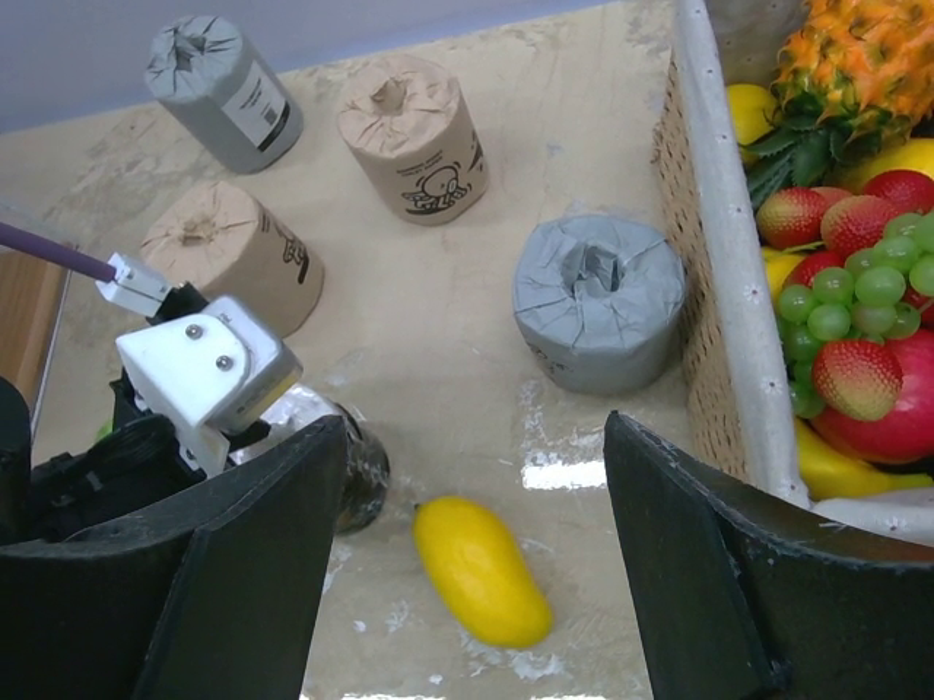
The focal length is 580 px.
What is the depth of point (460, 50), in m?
0.62
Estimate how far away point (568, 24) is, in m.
0.60
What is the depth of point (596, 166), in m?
0.53
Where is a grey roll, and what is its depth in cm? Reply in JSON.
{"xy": [209, 76], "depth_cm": 51.8}
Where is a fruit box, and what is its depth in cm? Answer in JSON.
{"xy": [695, 124], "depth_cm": 32.9}
